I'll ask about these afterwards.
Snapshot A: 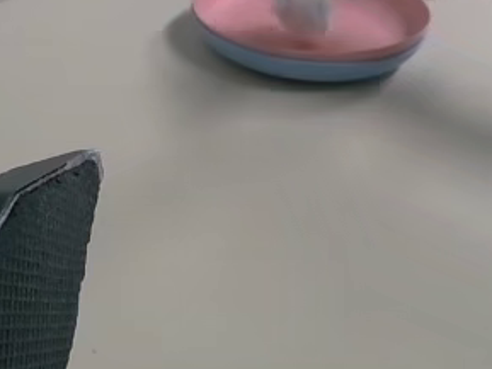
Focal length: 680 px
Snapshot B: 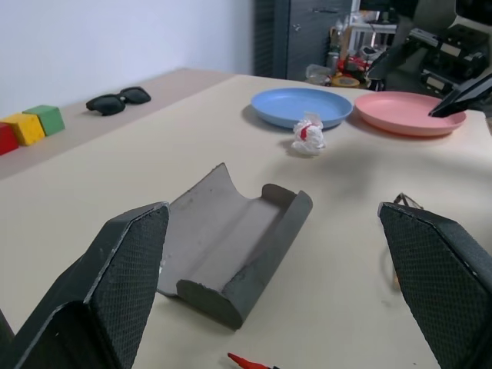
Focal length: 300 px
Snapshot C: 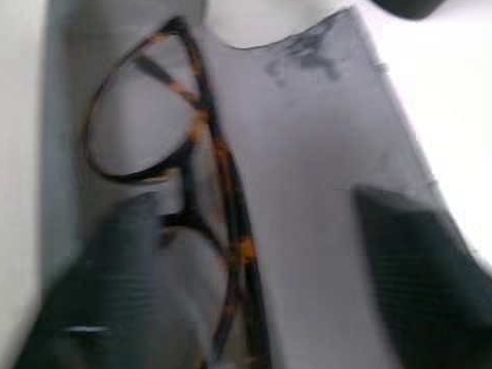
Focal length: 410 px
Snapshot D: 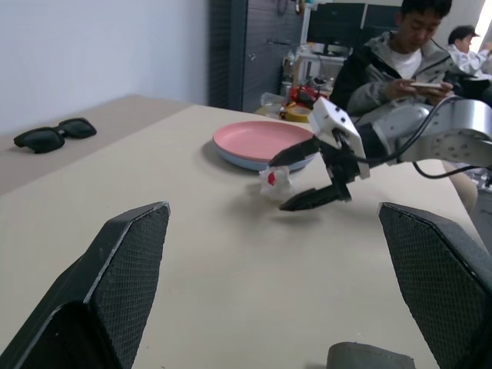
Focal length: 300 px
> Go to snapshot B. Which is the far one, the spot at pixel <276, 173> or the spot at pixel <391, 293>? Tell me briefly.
The spot at pixel <276, 173>.
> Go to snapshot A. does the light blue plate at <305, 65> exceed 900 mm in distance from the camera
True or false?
false
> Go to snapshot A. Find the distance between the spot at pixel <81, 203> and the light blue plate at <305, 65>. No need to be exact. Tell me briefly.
Roughly 373 mm in a straight line.
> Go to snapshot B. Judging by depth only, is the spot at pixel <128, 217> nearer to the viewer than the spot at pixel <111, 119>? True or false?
true
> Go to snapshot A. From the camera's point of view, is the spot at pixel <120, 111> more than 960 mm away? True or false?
false
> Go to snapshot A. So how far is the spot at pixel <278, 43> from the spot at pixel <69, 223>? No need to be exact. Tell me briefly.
My estimate is 446 mm.
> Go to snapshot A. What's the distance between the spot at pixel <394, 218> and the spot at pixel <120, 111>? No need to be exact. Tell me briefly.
That's roughly 189 mm.
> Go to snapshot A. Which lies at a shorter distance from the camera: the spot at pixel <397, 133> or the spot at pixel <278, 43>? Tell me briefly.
The spot at pixel <397, 133> is nearer.
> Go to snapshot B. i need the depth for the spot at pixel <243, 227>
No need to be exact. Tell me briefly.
I'd estimate 310 mm.
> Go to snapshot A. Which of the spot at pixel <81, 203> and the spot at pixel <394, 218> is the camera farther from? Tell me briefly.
The spot at pixel <394, 218>.
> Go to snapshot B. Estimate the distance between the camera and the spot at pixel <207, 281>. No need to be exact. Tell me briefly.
249 mm, roughly.
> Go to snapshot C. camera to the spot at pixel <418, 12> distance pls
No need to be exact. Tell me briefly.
About 221 mm.
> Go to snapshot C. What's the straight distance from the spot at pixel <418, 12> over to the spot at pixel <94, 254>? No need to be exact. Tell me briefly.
Around 219 mm, point to point.
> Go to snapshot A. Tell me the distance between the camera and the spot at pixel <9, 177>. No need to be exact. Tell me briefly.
Close to 85 mm.
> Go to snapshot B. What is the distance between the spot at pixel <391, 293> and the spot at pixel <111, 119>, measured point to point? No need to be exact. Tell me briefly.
Around 553 mm.
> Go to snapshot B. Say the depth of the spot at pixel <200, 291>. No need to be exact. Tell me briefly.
I'd say 220 mm.
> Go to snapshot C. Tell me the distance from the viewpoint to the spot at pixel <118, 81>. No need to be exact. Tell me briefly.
Its depth is about 140 mm.
